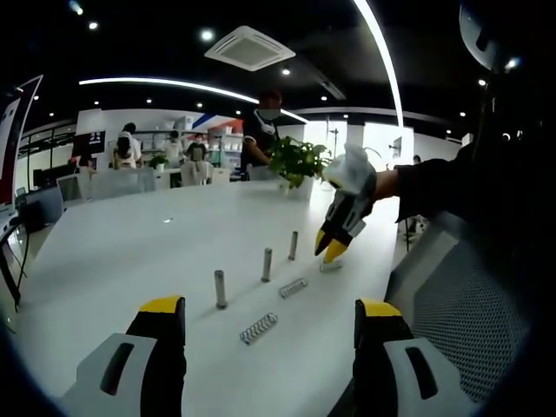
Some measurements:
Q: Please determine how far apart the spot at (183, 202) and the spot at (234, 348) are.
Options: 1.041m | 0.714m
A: 0.714m
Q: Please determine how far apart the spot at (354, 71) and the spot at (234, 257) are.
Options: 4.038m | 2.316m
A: 4.038m
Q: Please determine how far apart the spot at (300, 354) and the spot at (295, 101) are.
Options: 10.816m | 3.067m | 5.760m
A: 5.760m
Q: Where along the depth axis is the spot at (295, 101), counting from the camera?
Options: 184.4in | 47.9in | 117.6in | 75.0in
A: 184.4in
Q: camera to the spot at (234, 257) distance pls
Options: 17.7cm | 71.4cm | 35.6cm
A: 35.6cm
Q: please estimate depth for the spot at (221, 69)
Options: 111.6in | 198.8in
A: 111.6in
